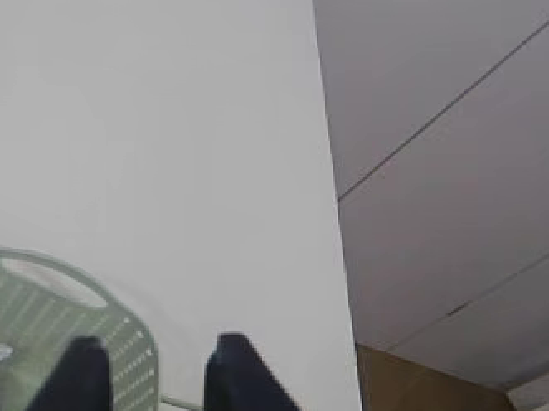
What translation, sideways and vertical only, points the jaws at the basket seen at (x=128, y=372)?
0.011 m to the left and 0.229 m down, then it's aligned.

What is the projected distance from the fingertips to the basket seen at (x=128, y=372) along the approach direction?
0.298 m along the approach axis.

